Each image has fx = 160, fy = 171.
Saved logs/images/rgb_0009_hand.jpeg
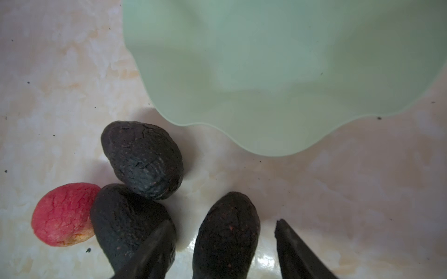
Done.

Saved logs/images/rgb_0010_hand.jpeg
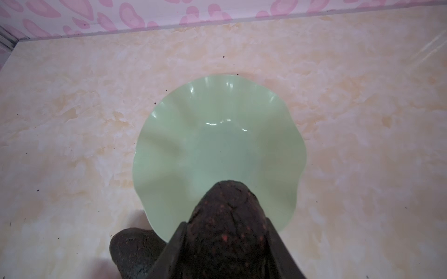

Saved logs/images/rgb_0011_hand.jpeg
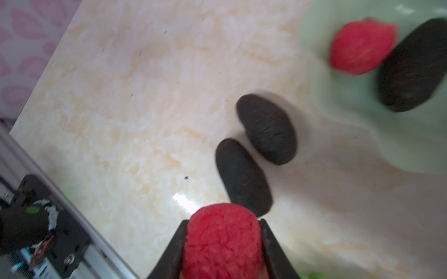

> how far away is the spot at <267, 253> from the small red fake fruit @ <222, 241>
21 mm
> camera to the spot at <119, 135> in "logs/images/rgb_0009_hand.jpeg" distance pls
133 mm
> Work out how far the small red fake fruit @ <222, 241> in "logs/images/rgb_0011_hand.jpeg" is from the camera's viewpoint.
69 mm
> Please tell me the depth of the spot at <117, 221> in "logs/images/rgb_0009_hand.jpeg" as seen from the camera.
126 mm
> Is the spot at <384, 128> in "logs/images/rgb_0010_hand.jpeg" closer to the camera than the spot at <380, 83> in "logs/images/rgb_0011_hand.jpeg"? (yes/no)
No
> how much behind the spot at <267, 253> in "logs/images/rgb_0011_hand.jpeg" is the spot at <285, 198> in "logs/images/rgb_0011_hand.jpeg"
129 mm
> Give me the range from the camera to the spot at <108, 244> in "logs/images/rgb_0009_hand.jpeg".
123 mm
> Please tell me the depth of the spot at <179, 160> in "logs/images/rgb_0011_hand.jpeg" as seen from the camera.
242 mm
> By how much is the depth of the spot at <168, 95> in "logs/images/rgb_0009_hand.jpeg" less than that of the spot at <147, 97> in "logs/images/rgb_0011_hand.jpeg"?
156 mm
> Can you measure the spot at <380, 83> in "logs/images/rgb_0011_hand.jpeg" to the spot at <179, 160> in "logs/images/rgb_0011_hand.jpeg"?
265 mm
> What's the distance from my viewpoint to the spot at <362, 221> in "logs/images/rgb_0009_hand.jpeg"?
130 mm
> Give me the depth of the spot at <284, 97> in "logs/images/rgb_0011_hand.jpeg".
217 mm
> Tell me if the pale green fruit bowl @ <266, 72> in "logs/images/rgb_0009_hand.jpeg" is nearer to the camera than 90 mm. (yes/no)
No
